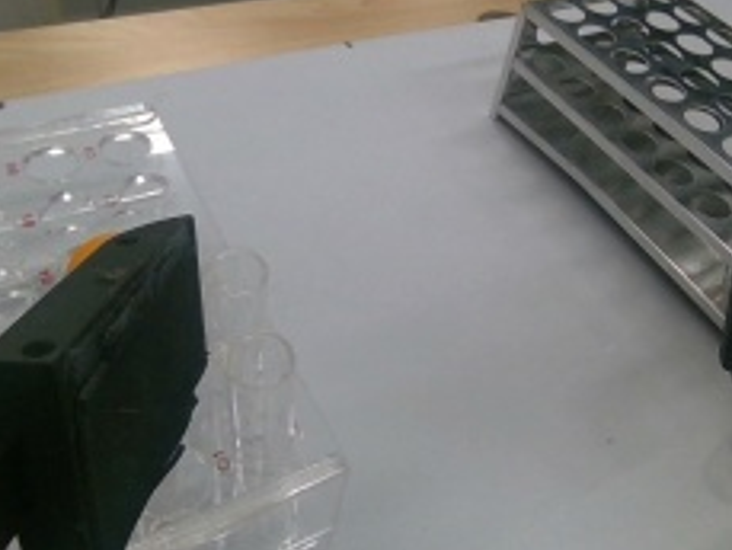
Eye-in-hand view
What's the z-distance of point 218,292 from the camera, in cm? 16.2 cm from the camera.
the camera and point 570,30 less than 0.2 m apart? No
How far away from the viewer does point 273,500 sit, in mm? Somewhere near 164 mm.
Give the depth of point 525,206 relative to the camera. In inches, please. Approximately 13.8 in.
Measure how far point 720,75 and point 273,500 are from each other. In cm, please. I get 28.5 cm.
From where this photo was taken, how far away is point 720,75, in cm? Looks like 31.8 cm.
